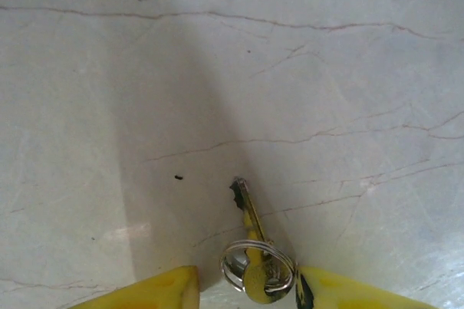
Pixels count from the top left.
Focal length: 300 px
gripper-frame vertical shift to the key seen at 253,227: 1.9 centimetres up
estimated depth of the key seen at 253,227: 8.6 centimetres
L/R offset to the key seen at 253,227: 0.2 centimetres to the right
